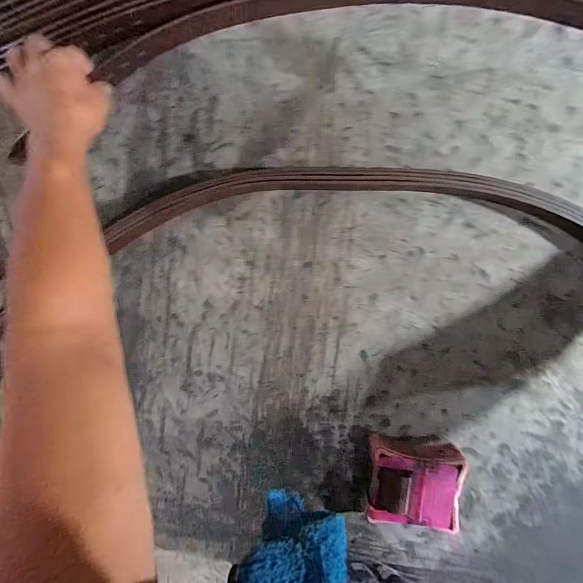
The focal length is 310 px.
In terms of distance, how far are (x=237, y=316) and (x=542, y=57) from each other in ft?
1.588

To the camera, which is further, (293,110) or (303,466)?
(303,466)

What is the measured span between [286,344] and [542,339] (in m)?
0.326

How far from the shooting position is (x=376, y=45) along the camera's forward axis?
37.6cm

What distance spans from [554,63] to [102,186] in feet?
1.905

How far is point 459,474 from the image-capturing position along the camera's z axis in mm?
388

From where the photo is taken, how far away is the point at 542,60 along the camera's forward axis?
0.365 meters

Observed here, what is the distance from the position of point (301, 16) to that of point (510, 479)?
0.653 meters

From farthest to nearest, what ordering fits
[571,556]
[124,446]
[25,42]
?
[571,556] > [25,42] > [124,446]

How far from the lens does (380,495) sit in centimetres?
39.6

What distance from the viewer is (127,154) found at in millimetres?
425

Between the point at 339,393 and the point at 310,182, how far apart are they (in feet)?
0.931

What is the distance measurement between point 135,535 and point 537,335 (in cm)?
46.5

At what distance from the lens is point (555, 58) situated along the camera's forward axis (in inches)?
14.31

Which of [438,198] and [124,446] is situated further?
[438,198]

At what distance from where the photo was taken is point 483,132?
38.0 centimetres

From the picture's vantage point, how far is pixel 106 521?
17.8 cm

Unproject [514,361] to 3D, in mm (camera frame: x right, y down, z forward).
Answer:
(288, 90, 403)

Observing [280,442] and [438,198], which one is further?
[280,442]

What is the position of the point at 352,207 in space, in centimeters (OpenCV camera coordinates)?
(7.9, -10.9, 40.2)

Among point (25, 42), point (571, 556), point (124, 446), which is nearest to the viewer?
point (124, 446)

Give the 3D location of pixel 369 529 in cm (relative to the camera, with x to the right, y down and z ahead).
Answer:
(10.7, 32.7, 42.9)

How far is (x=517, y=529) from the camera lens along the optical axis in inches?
16.31
